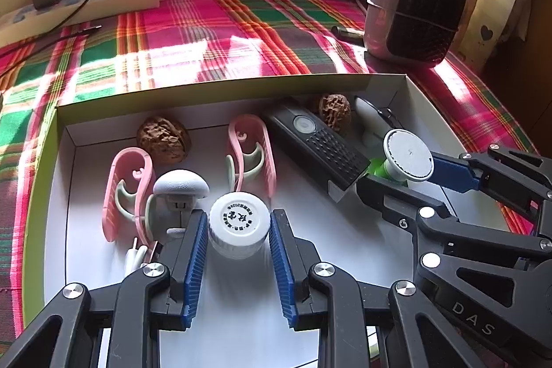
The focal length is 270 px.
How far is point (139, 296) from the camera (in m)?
0.065
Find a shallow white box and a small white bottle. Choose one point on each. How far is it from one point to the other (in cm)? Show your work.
Shallow white box: at (57, 158), depth ≈ 12.3 cm
Small white bottle: at (238, 233), depth ≈ 10.8 cm
Offset across the image ≈ 10.1 cm
Depth offset = 12.3 − 10.8 = 1.5 cm
Distance = √(offset across the image² + depth offset²) = √(10.1² + 1.5²) = 10.2 cm
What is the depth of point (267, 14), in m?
0.298
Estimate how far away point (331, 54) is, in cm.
24.9
